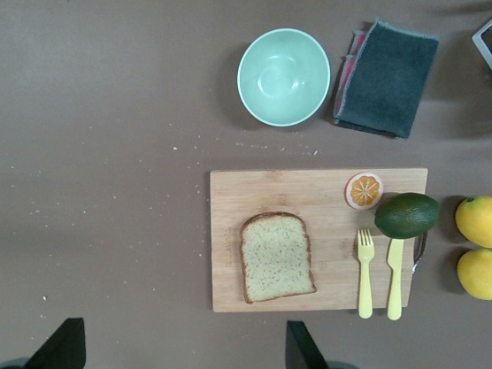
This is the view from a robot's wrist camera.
Is the orange slice at pixel (365, 187) further left than the gripper is? Write 1 for yes and 0 for no.

0

Is the yellow fork at pixel (365, 242) further left than the gripper is? Write 1 for yes and 0 for no.

0

Is the wooden cutting board at pixel (311, 194) further left than the gripper is? Write 1 for yes and 0 for no.

0

